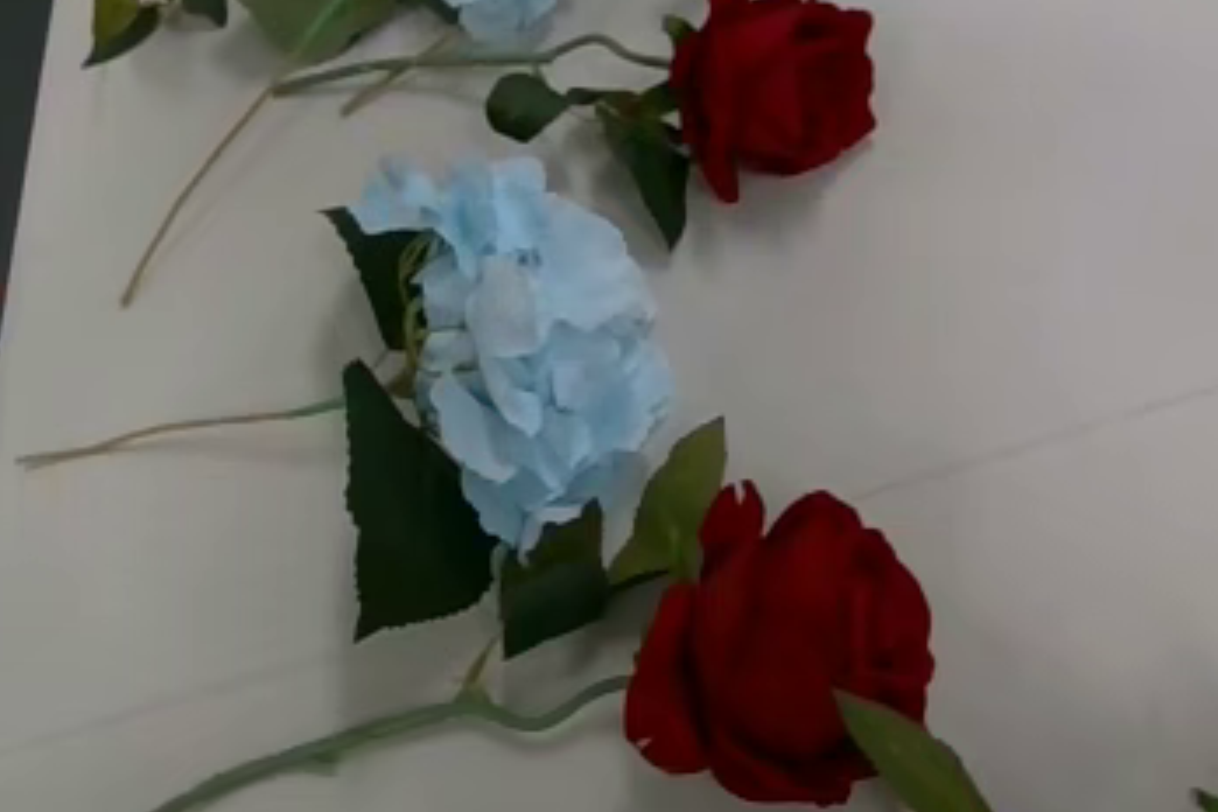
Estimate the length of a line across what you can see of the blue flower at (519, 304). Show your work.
Physical span: about 13.6 cm
Edge pixels: (472, 163), (586, 505)
Apparent span = sqrt((586 - 472)^2 + (505 - 163)^2) = 360 px
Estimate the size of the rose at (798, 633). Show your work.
Physical span: about 8.6 cm
Edge pixels: (743, 794), (844, 504)
Apparent span = sqrt((844 - 743)^2 + (794 - 504)^2) = 307 px
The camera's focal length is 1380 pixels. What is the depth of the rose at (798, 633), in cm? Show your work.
Distance from the camera = focal length * physical span / apparent span = 1380 * 8.6 / 307 = 38.7 cm
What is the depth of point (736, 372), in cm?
50.1
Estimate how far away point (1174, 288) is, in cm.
45.8
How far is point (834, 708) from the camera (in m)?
0.362
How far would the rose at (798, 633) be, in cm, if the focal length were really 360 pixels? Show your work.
Distance from the camera = focal length * physical span / apparent span = 360 * 8.6 / 307 = 10.1 cm
